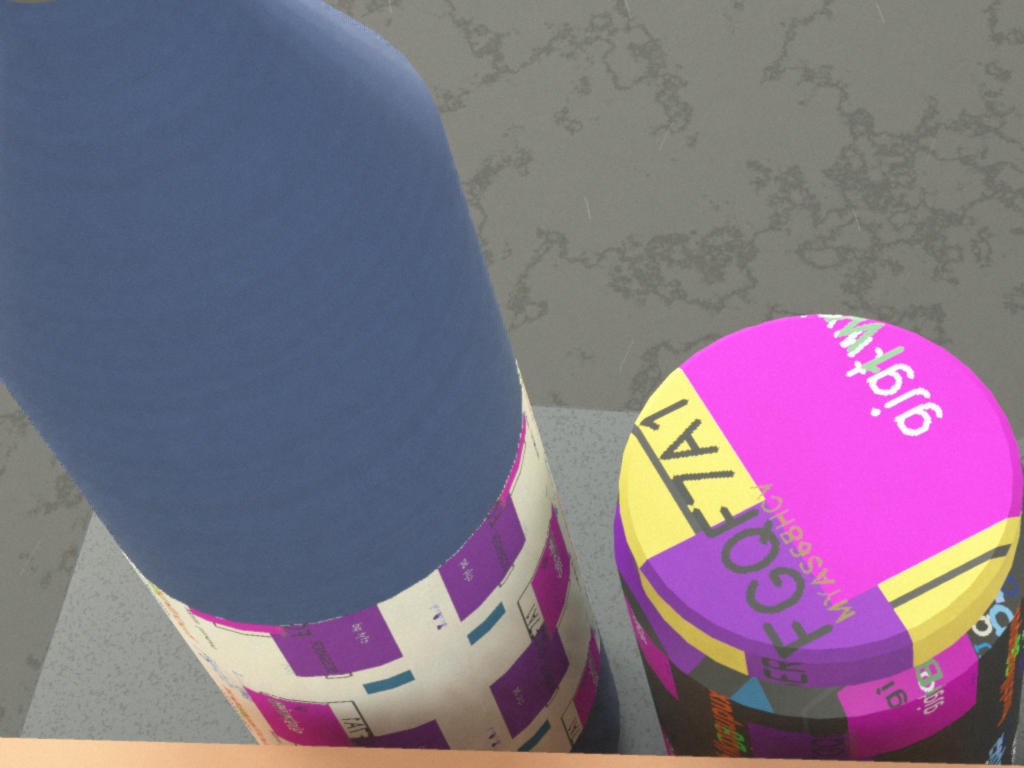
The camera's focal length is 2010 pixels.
The estimated distance from the jar at (x=826, y=550) to point (x=247, y=759) is 12.4 cm.
The range from the camera to the jar at (x=826, y=550) is 38.7 cm.
Point (x=896, y=214) lies at a distance from point (x=980, y=291) of about 8.6 cm.
Out of point (x=65, y=18) and point (x=896, y=214), the one further from the camera is point (x=896, y=214).
Of point (x=722, y=320) and point (x=466, y=514), the camera is farther from point (x=722, y=320).
Point (x=722, y=320) and point (x=354, y=642) sit about 99.6 cm from each other.
